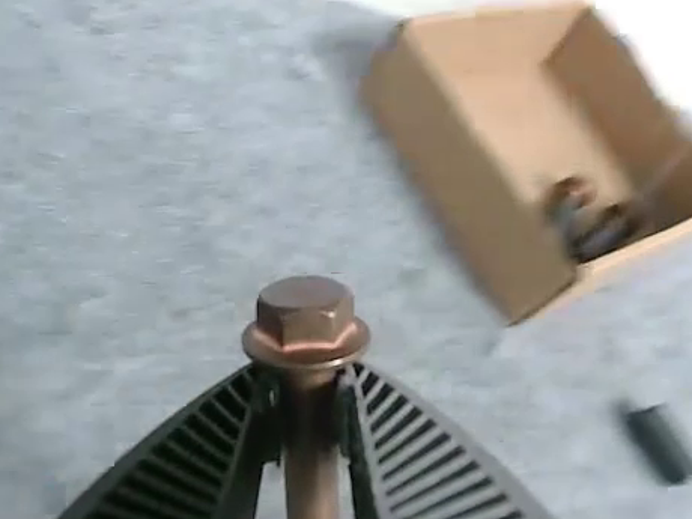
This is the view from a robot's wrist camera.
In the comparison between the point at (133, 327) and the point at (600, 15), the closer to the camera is the point at (133, 327).
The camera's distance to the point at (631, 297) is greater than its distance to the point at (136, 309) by 11.8 cm.
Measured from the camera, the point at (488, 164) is 31.3 cm away.
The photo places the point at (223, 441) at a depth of 10.5 cm.
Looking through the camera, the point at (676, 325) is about 37.7 cm away.
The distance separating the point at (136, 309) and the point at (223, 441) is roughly 16.5 cm.
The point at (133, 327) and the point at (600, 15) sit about 33.5 cm from each other.
